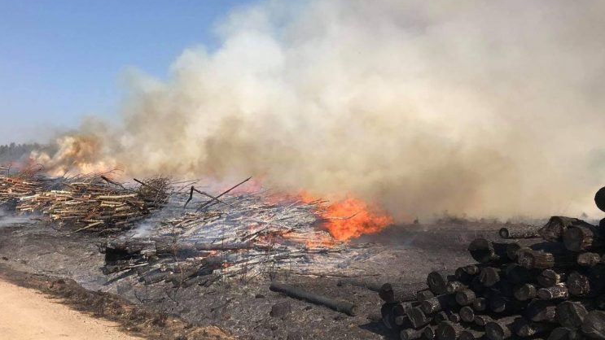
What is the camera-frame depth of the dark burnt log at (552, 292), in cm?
591.8
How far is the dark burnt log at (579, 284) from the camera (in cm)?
585.9
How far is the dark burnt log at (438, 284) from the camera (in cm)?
707.0
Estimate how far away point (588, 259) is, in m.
5.879
